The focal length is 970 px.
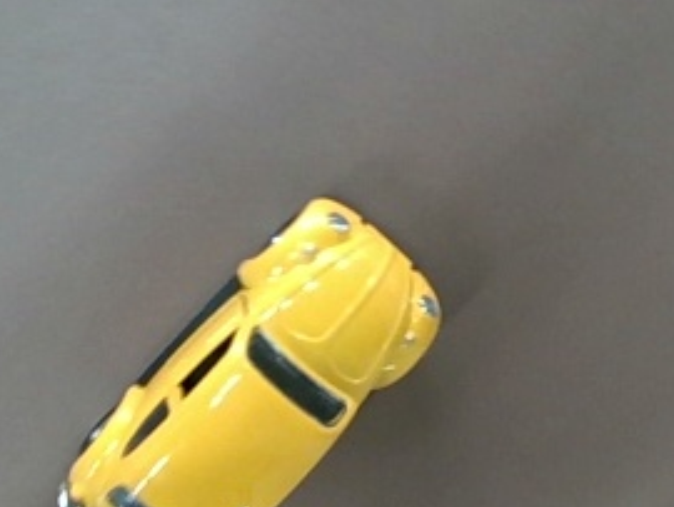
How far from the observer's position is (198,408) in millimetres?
223

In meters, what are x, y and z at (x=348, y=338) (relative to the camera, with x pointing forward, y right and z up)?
(0.229, 0.003, -0.020)

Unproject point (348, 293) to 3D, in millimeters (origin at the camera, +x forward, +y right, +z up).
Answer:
(229, 3, -10)

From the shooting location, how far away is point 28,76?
0.24 m

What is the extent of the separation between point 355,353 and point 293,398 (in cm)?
1.8

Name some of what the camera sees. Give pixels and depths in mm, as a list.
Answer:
- yellow beetle car (250, 395): 222 mm

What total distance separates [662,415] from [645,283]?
0.04 meters

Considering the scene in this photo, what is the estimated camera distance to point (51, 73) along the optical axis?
0.24 metres

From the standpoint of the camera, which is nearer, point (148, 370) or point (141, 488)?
point (141, 488)

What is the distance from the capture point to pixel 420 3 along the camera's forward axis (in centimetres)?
24.3

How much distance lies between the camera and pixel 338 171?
25.0 cm

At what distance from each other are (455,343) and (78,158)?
0.11 metres

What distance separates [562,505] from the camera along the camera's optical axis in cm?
27.3

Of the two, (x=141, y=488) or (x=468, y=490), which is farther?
(x=468, y=490)

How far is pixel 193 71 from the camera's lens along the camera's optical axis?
9.51 inches

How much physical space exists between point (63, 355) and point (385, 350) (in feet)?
0.28

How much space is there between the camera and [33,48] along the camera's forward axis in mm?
237

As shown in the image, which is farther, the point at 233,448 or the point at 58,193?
the point at 58,193
